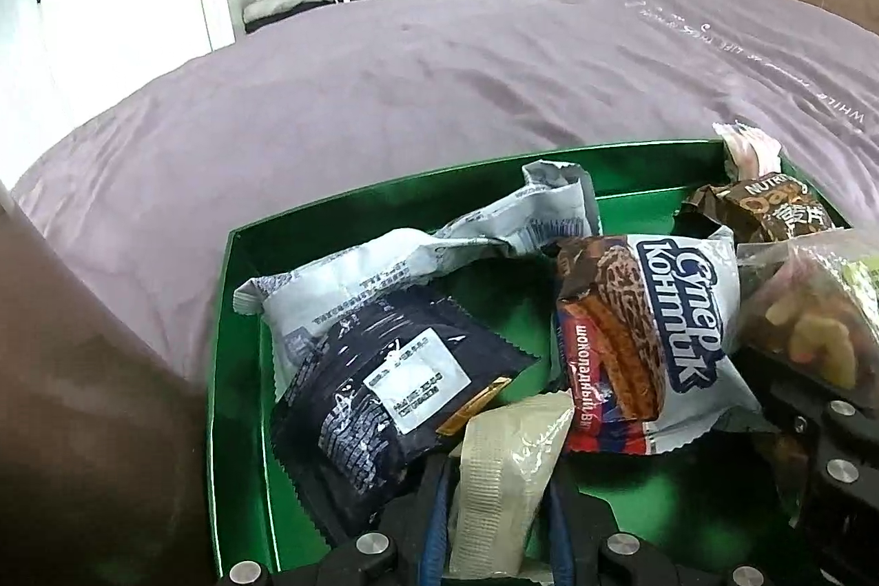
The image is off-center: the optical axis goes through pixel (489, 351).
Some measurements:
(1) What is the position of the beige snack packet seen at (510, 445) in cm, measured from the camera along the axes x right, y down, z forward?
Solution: 0.4, 2.2, 10.2
